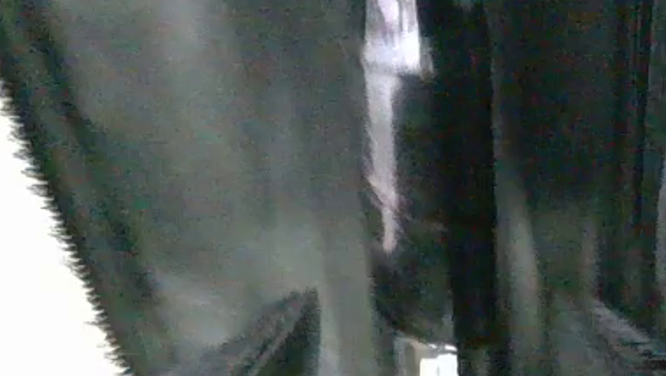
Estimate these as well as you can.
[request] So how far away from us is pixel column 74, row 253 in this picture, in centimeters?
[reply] Its depth is about 18.6 cm.
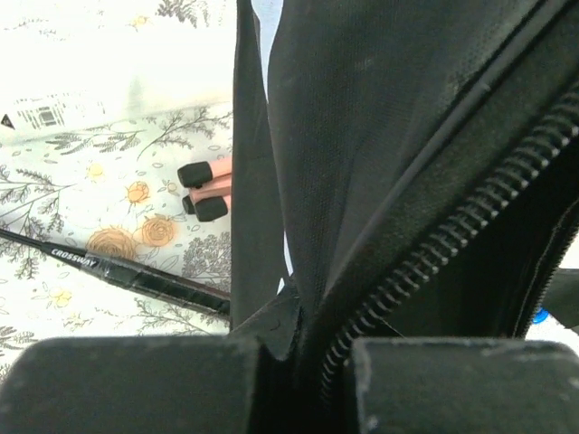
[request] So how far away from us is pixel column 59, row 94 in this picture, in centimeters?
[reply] Its depth is about 29.7 cm.
